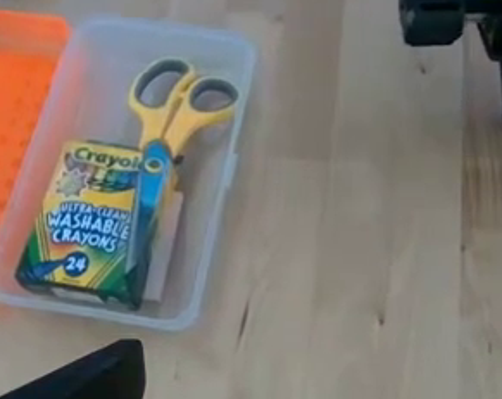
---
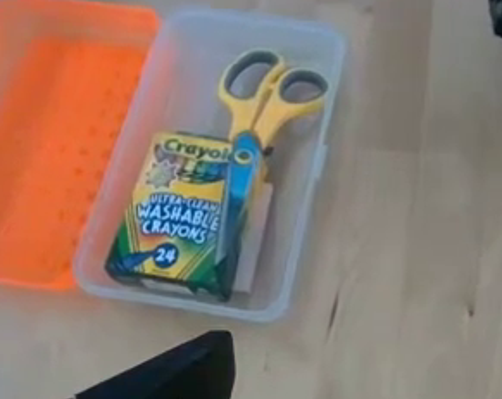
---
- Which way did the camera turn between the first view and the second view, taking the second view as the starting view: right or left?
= right
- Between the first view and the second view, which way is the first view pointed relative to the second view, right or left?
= right
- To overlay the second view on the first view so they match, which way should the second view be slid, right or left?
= left
